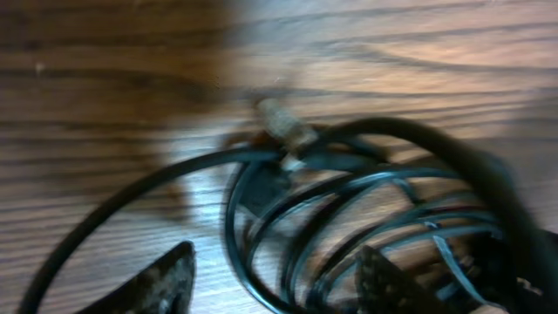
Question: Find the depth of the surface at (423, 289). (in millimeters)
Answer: 64 millimeters

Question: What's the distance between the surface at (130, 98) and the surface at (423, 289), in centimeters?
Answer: 8.9 centimeters

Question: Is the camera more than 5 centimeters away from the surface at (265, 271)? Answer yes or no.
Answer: yes

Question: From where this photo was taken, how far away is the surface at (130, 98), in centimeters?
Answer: 7.9 centimeters

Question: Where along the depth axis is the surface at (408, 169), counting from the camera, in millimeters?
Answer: 113 millimeters

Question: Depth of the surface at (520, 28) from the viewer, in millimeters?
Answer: 102 millimeters

